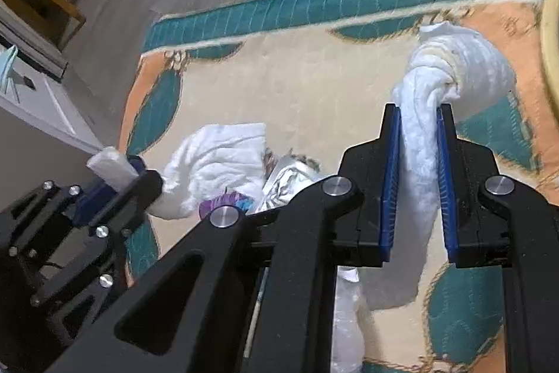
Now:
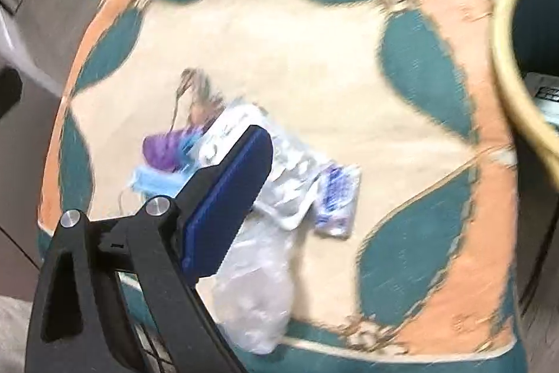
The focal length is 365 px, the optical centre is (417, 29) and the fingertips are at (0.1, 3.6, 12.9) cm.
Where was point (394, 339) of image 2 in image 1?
out of view
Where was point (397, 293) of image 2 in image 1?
[468, 332]
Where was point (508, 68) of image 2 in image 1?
out of view
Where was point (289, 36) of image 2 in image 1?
[331, 79]
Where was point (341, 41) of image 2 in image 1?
[385, 77]
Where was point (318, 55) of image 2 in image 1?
[363, 97]
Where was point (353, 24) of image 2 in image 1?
[395, 57]
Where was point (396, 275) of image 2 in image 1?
[465, 314]
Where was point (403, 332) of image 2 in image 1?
[477, 367]
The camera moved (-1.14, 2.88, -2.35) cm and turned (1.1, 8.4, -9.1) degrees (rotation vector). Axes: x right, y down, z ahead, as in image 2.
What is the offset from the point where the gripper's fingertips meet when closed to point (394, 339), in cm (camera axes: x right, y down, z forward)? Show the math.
In image 1: out of view, so can't triangulate
Estimated depth ≈ 18.4 cm
Right of the camera ≈ -1.6 cm
Down from the camera ≈ 21.5 cm
Offset = (right, down, depth) - fingertips = (-1.6, 21.5, 18.4) - (0.1, 3.6, 12.9) = (-1.7, 17.9, 5.5) cm
Between the fingers? no
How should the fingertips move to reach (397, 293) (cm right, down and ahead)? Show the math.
In image 1: (468, 332)
Lens distortion: too large to triangulate
Estimated depth ≈ 20.7 cm
Right of the camera ≈ -1.4 cm
Down from the camera ≈ 18.5 cm
Offset = (right, down, depth) - fingertips = (-1.4, 18.5, 20.7) - (0.1, 3.6, 12.9) = (-1.5, 14.9, 7.8) cm
Between the fingers? no
